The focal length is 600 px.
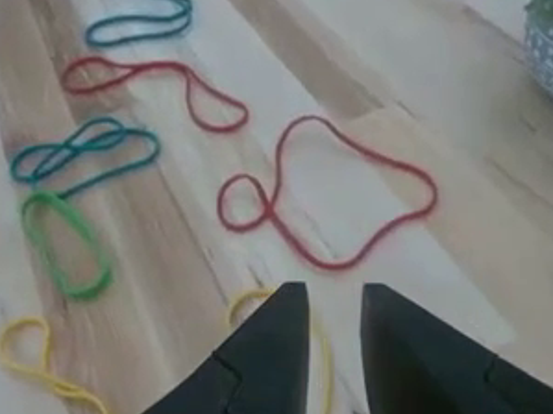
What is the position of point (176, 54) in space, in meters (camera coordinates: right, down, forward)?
(-0.066, -0.101, 0.396)

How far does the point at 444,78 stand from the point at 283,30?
115 mm

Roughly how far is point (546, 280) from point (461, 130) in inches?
3.87

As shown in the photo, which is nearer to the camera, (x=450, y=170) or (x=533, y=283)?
(x=533, y=283)

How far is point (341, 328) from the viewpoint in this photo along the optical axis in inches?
9.98

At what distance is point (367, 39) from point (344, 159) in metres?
0.11

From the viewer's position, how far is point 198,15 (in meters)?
0.43

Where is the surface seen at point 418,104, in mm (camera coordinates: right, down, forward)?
(80, -58, 338)

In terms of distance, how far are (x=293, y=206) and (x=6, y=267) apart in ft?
0.47

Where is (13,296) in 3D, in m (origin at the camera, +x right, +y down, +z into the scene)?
(-0.124, 0.042, 0.283)

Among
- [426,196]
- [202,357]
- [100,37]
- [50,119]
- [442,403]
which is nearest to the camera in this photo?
[442,403]

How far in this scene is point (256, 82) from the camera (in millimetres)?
368

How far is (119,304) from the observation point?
10.79 inches

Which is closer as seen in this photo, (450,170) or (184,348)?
(184,348)

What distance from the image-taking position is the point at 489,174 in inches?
11.76

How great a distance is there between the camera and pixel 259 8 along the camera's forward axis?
1.386ft

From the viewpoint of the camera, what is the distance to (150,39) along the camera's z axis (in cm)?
41.1

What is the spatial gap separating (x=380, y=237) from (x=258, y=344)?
209mm

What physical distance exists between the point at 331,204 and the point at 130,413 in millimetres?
133

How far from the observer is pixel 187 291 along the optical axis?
10.80 inches

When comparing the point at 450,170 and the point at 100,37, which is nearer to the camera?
the point at 450,170

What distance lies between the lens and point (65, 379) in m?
0.25

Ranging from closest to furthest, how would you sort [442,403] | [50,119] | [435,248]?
[442,403] → [435,248] → [50,119]
